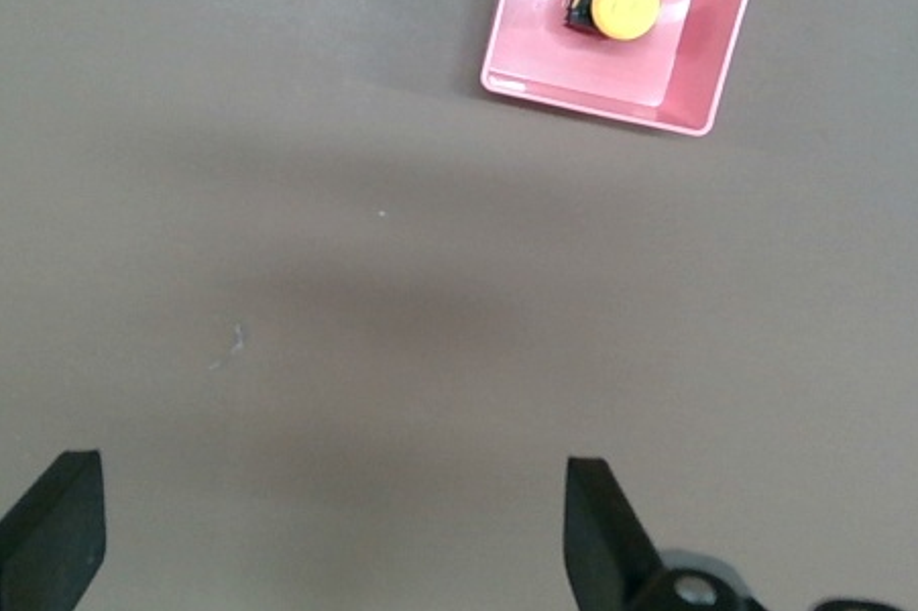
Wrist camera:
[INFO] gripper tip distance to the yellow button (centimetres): 35.7
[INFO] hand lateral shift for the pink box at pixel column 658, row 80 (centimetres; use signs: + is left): -19.5
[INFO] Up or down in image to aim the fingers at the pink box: up
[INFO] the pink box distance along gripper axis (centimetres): 38.6
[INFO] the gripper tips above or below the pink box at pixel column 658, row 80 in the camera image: below
